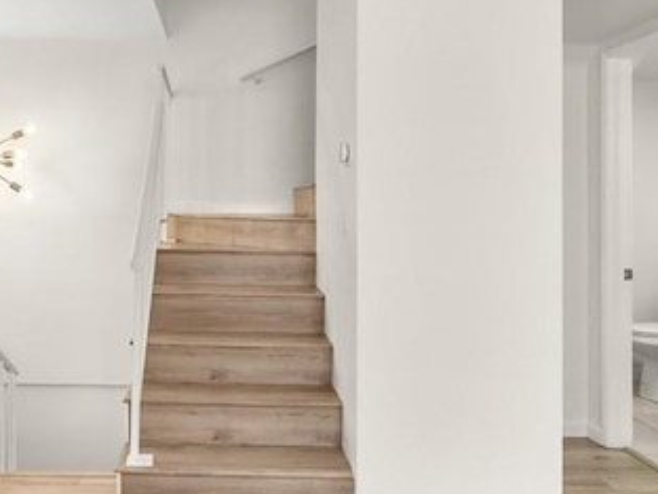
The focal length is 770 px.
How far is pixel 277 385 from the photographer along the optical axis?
12.0 ft

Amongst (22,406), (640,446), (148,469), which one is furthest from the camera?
(22,406)

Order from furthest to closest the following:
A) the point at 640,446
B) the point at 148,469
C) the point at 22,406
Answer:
the point at 22,406 → the point at 640,446 → the point at 148,469

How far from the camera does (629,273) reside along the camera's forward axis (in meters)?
4.34

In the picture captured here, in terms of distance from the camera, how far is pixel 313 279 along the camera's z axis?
423cm

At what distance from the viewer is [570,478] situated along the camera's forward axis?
3766 mm

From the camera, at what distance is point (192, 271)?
4.19 metres

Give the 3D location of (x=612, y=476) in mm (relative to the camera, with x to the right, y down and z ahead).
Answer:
(1299, 1069, 3824)

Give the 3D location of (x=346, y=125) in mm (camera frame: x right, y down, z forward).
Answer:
(66, -507, 3307)

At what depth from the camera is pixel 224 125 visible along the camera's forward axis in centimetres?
528

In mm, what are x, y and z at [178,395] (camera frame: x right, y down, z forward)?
(-665, 656, 3342)

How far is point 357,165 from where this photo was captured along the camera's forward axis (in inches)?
121

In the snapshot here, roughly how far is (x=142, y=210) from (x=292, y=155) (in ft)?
7.54

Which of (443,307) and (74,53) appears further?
(74,53)

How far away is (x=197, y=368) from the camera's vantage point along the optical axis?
11.7 feet

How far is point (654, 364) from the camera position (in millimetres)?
5625

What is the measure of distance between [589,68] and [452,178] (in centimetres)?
169

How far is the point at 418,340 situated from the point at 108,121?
3086 millimetres

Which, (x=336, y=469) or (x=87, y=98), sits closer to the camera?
(x=336, y=469)

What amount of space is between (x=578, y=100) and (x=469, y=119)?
156cm

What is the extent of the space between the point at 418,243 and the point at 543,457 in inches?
37.6

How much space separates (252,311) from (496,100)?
61.9 inches
